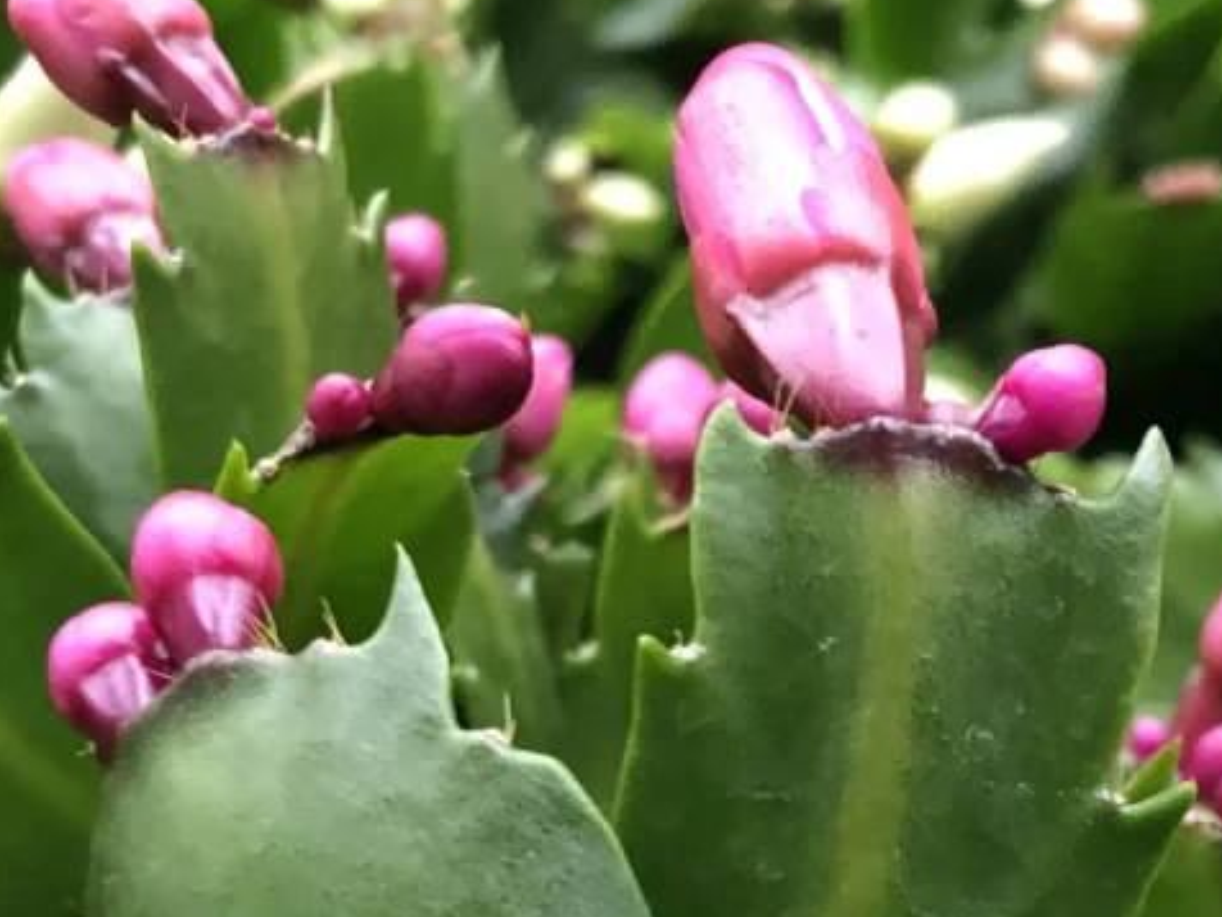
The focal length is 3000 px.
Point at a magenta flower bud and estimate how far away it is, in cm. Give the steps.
Position in the image: (799, 245)
Edges: (727, 50), (863, 417)
Span in pixels = sqrt((863 - 727)^2 + (417 - 50)^2) = 391 px
Physical span ≈ 1.5 cm
Distance from the camera = focal length * physical span / span in pixels = 3000 * 1.5 / 391 = 11.5 cm
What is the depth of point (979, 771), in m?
0.110
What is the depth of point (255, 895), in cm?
10.5
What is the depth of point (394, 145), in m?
0.176
